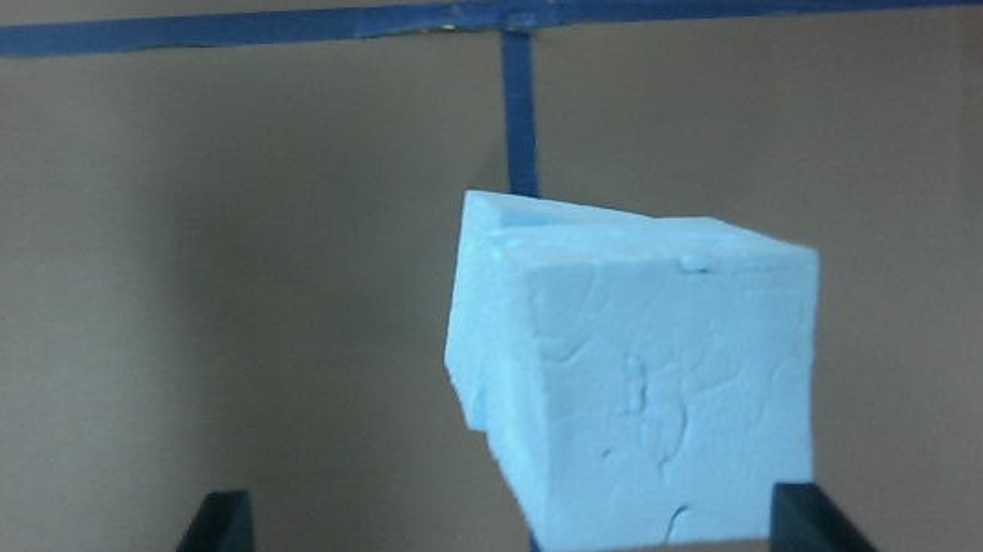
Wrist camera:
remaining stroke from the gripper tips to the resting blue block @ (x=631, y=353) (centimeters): 1.4
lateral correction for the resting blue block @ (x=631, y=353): right
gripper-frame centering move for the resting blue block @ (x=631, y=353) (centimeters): right by 2.6, then up by 2.6
